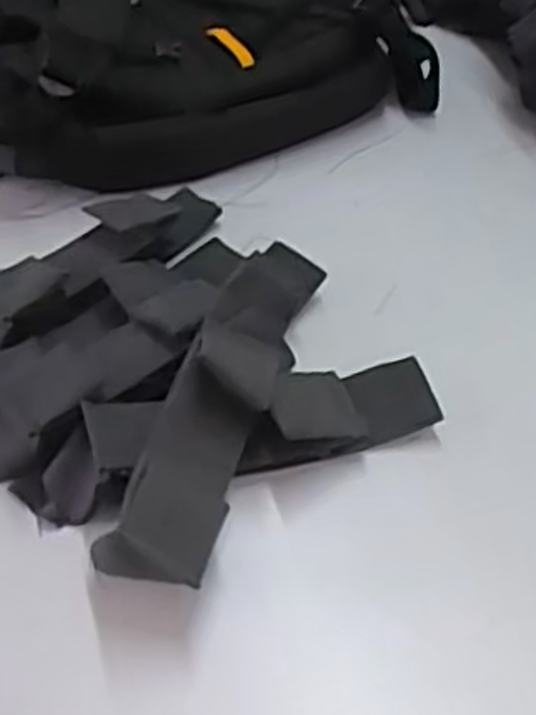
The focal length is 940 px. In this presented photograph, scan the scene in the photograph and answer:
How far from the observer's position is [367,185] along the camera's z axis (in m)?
0.701

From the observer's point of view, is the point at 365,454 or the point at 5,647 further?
the point at 365,454

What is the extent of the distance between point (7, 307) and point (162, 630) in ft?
0.720

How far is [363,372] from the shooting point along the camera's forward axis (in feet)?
1.789

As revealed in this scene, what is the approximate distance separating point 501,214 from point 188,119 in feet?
0.768

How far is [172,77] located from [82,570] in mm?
396

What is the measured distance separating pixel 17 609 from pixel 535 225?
424 millimetres

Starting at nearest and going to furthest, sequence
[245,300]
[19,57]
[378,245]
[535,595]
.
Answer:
[535,595] < [245,300] < [378,245] < [19,57]

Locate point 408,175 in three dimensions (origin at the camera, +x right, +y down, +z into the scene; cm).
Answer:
(10.6, -13.7, 71.2)

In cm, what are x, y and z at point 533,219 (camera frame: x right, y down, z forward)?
(18.5, -9.7, 66.3)

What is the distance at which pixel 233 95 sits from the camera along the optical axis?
0.698m

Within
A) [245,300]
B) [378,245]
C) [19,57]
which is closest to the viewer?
[245,300]

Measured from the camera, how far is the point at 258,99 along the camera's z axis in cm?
70.6

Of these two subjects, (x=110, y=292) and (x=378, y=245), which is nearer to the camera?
(x=110, y=292)

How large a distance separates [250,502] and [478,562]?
12.1 cm

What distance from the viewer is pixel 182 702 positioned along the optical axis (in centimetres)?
43.0

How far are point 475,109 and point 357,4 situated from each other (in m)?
0.132

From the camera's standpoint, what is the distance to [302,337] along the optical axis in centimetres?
58.4

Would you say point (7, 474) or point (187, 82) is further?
point (187, 82)

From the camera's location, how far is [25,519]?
496mm

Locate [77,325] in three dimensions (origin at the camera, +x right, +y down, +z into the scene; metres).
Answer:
(-0.120, -0.020, 0.587)

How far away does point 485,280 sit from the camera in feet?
2.022

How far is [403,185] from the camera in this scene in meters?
0.700
